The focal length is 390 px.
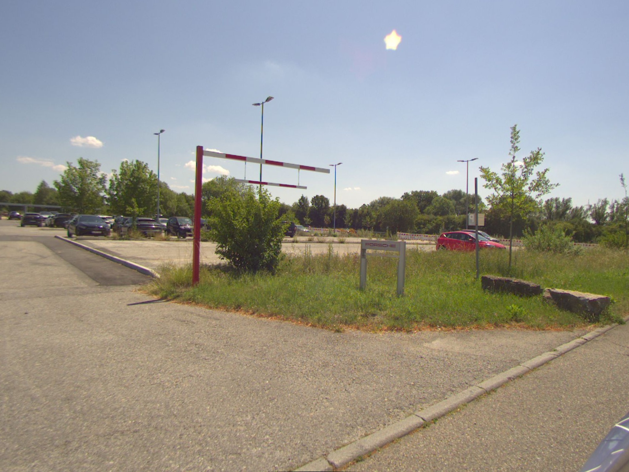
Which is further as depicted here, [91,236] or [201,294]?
[91,236]

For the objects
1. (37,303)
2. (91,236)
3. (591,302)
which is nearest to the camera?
(37,303)

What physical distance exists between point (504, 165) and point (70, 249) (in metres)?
16.3

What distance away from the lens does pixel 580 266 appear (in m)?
12.7

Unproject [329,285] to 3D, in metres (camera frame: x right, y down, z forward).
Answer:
(0.29, 0.95, 7.84)

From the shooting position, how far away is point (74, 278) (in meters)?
8.57

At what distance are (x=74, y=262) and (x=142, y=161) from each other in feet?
154

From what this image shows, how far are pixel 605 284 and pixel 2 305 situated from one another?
42.2 ft

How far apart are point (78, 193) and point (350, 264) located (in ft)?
160

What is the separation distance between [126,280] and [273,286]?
3478mm

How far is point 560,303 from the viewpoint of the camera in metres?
7.26

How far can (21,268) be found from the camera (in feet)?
31.7

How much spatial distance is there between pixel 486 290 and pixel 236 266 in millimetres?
5524

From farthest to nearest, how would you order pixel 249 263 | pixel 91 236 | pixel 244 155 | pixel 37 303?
pixel 91 236
pixel 249 263
pixel 244 155
pixel 37 303

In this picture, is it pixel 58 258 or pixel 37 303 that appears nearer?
pixel 37 303

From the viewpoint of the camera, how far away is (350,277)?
9344 mm

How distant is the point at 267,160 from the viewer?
8900 millimetres

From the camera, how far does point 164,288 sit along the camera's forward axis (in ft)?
24.7

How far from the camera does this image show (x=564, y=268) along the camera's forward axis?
12.0m

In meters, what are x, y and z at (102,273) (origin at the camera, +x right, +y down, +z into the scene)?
(-5.08, 0.87, 9.37)

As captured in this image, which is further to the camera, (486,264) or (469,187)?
(469,187)

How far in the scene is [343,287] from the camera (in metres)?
8.08

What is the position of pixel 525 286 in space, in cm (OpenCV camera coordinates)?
(465, 106, 860)
